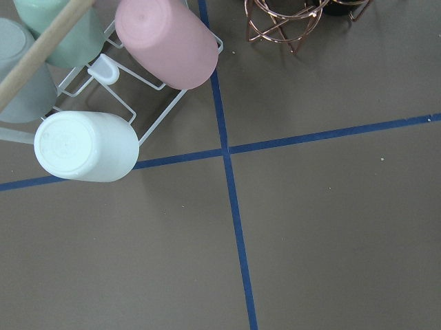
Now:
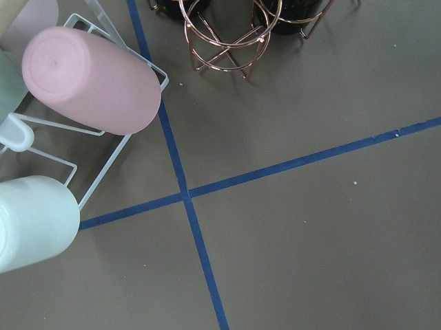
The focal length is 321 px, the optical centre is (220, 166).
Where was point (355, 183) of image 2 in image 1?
[382, 159]
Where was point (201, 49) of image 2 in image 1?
[257, 22]
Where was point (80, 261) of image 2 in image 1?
[129, 196]
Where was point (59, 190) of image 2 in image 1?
[126, 126]
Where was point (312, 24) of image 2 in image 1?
[362, 7]
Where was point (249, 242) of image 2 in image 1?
[276, 200]
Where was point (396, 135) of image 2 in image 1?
[428, 120]
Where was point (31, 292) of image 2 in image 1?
[87, 216]
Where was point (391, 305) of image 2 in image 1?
[399, 275]
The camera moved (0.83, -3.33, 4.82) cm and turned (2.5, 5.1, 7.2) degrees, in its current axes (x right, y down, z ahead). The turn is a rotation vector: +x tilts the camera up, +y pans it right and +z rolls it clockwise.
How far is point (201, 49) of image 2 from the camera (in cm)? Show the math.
In image 1: (257, 22)
Lens distortion: small
With the camera's turn undone = (257, 22) rotated by (-2.5, -5.1, -7.2) degrees = (211, 37)
Disparity in y = 37 - 49 = -12 px
Pixels from centre = 37 - 166 = -129 px
Depth = (focal length * move down - pixels from centre * move ahead) / disparity = (321 * (-3.33) - (-129) * 4.82) / (-12) = (-1068.93 - (-621.78)) / (-12) = -447.15 / (-12) = 37.3 cm
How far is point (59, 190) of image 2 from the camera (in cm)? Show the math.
In image 1: (126, 126)
Lens distortion: small
With the camera's turn undone = (126, 126) rotated by (-2.5, -5.1, -7.2) degrees = (91, 153)
Disparity in y = 153 - 190 = -37 px
Pixels from centre = 153 - 166 = -13 px
Depth = (focal length * move down - pixels from centre * move ahead) / disparity = (321 * (-3.33) - (-13) * 4.82) / (-37) = (-1068.93 - (-62.66)) / (-37) = -1006.27 / (-37) = 27.2 cm
